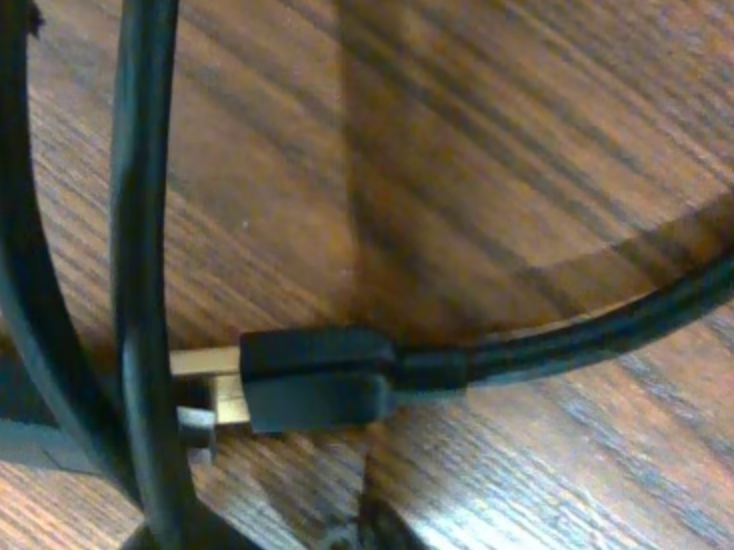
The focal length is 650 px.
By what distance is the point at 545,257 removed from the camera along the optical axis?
93mm

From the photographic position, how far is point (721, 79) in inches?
3.59

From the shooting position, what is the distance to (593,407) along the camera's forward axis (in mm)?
97

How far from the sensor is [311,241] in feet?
0.296

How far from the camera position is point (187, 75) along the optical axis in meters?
0.086

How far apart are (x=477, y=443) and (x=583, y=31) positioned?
5.8cm

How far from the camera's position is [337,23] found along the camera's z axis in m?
0.086

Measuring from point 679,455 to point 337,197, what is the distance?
0.062 meters

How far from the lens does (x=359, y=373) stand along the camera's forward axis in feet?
0.276

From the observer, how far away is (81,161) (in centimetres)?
8.6

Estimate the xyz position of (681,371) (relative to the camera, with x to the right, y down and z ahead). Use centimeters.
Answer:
(4.3, 1.4, 9.7)

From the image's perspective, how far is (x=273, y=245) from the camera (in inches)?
3.54

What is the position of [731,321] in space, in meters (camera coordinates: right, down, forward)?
(0.050, 0.006, 0.097)

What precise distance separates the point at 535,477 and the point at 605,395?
0.051 feet

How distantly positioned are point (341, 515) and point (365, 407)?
22 mm

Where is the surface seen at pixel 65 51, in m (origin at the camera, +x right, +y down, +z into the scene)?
(-0.041, -0.030, 0.084)

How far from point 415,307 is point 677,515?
0.050 meters
